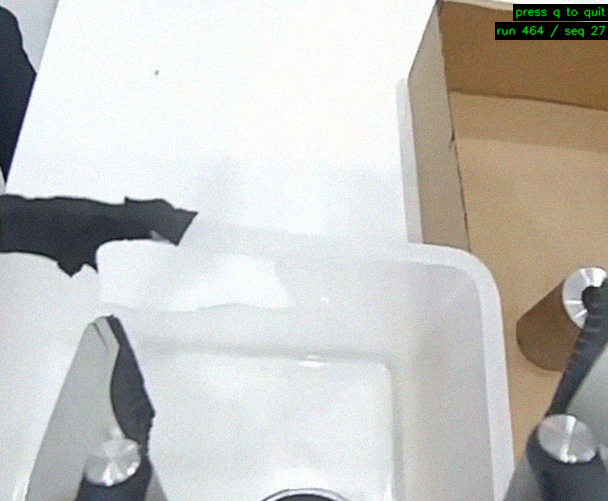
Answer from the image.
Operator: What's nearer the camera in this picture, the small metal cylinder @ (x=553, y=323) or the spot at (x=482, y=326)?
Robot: the spot at (x=482, y=326)
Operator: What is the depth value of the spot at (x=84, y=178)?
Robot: 32.7 centimeters
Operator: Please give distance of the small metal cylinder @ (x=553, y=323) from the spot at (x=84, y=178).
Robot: 26.1 centimeters
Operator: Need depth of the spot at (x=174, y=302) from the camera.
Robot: 24.7 centimeters
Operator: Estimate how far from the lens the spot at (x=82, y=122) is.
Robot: 34.5 centimeters
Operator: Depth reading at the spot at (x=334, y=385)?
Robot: 27.8 centimeters
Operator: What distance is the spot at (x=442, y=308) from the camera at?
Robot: 23.0 centimeters
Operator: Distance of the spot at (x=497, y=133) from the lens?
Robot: 37.0 centimeters
